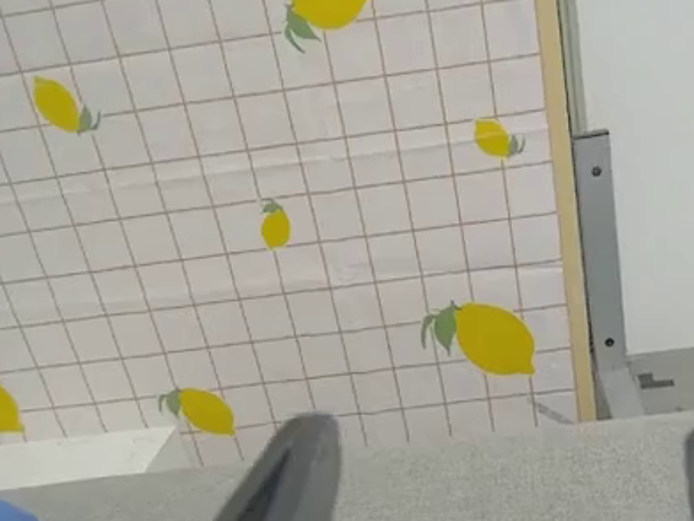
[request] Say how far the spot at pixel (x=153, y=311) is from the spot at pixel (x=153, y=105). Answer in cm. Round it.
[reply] My estimate is 22 cm.
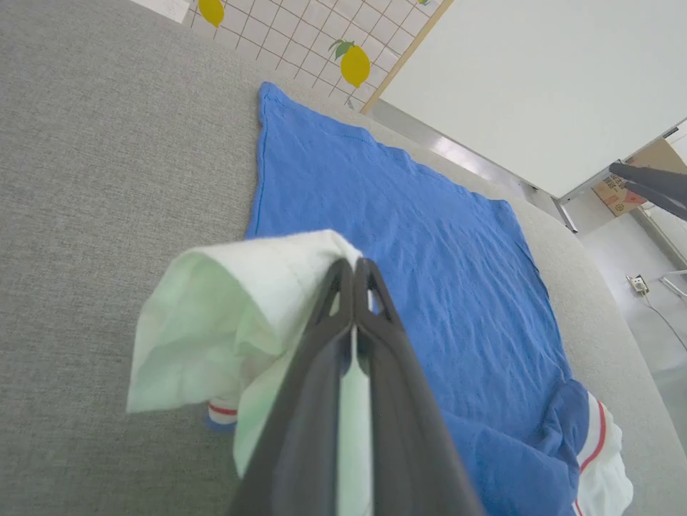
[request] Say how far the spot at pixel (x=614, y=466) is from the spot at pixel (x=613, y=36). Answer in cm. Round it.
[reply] My estimate is 124 cm.
